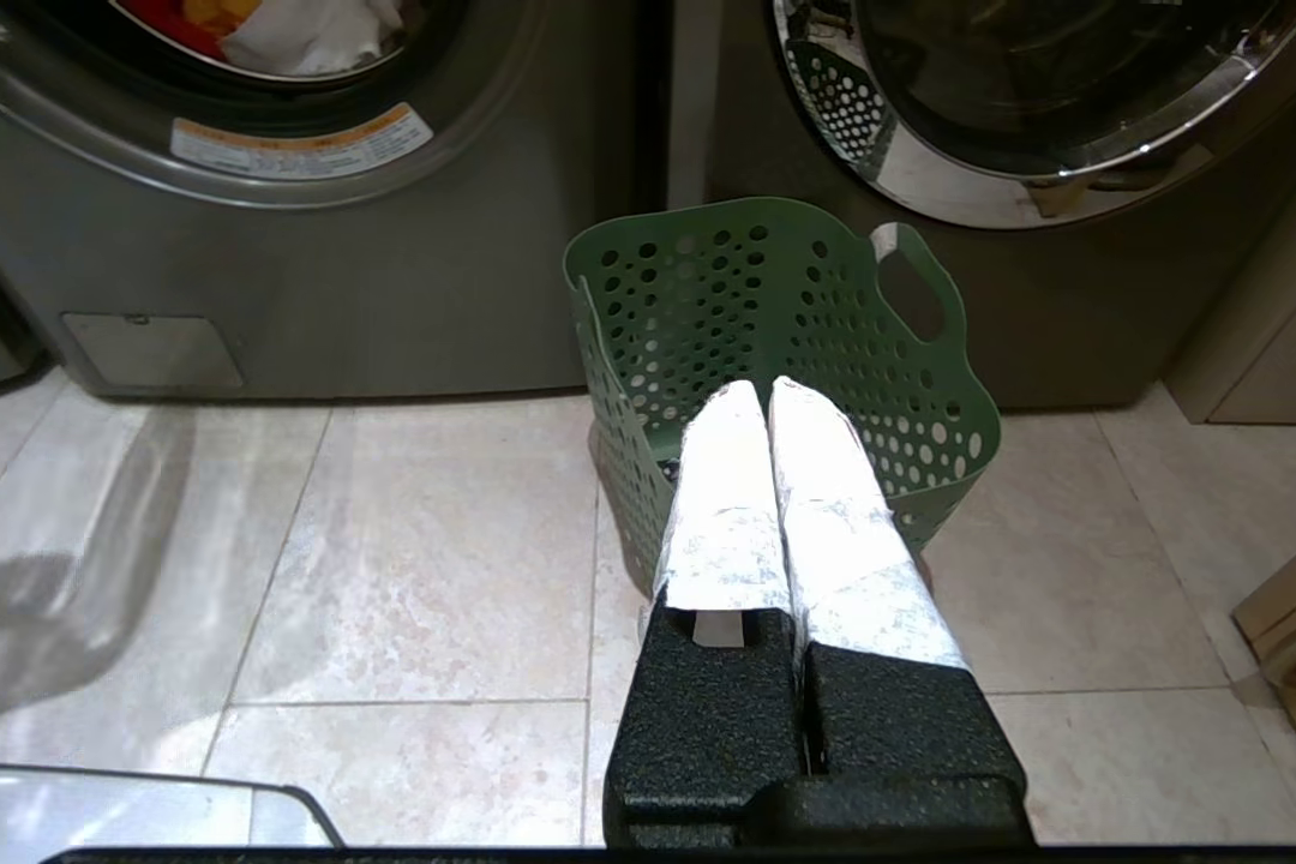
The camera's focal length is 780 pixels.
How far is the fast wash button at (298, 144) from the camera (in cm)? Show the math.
True span: about 24.6 cm
Endpoints: (172, 153), (432, 136)
Span in the image = sqrt((432 - 172)^2 + (153 - 136)^2) = 261 px
Distance from the camera = focal length * true span / span in the image = 780 * 24.6 / 261 = 73.5 cm
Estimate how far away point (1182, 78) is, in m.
0.714
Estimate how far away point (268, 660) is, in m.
0.746
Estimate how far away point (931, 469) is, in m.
0.703
